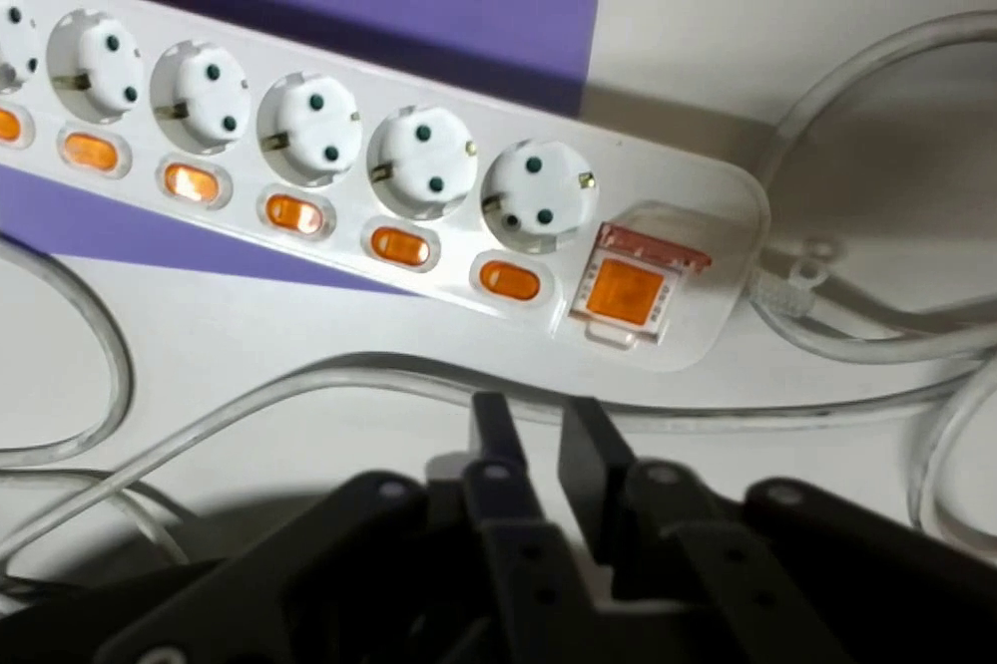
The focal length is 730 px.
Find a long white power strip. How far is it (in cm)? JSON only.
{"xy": [533, 217], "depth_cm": 27.1}
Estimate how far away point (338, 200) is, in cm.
27.0
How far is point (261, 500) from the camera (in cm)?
36.9
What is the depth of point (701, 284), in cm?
24.9
